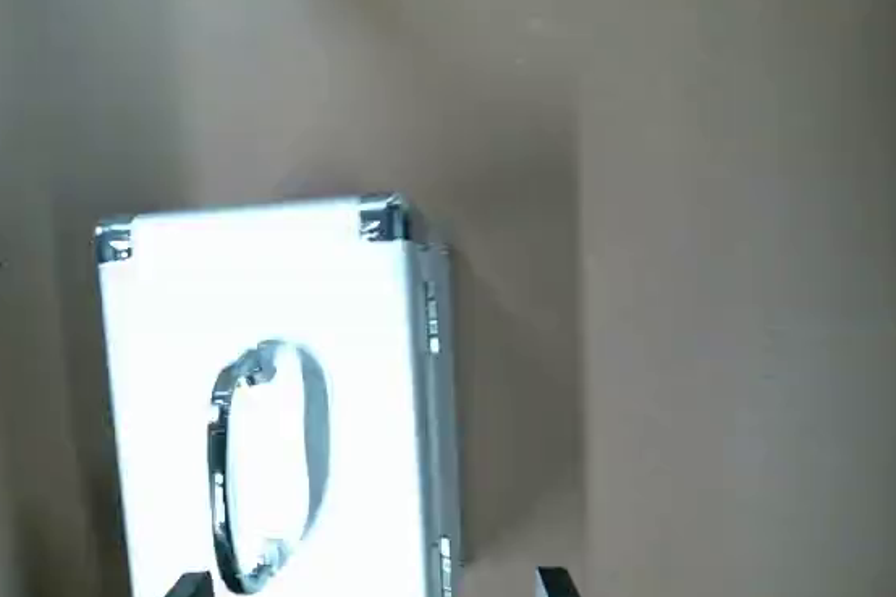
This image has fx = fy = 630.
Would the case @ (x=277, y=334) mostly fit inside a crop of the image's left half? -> yes
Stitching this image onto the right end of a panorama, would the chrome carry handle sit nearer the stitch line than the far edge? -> yes
